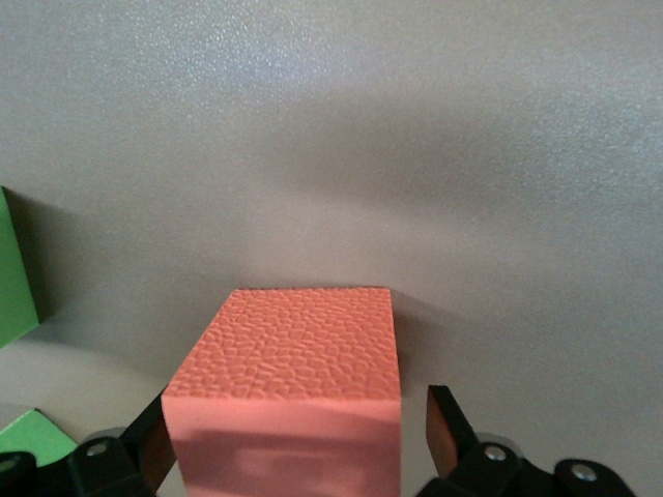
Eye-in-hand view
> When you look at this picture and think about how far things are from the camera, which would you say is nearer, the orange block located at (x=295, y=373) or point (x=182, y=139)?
The orange block located at (x=295, y=373).
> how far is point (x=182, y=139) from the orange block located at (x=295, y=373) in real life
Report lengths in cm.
8.8 cm.
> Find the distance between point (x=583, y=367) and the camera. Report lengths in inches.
6.0 in.
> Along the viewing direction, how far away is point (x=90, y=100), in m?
0.135 m.
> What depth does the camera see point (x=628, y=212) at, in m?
0.132 m.
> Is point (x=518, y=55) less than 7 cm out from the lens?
No.
